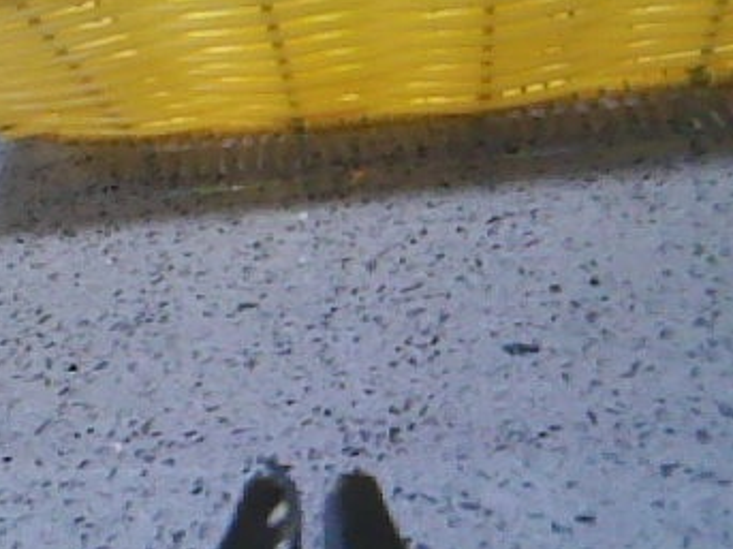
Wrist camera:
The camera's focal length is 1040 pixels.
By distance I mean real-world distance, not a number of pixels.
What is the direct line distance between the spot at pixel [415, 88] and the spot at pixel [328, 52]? ~2.5 centimetres
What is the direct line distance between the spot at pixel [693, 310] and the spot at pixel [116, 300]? ~11.5 centimetres
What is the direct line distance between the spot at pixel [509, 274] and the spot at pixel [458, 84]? ~5.0 centimetres
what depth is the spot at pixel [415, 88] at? ~23.7 centimetres
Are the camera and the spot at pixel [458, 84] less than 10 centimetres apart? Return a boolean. false
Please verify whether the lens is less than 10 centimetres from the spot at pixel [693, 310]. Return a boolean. false
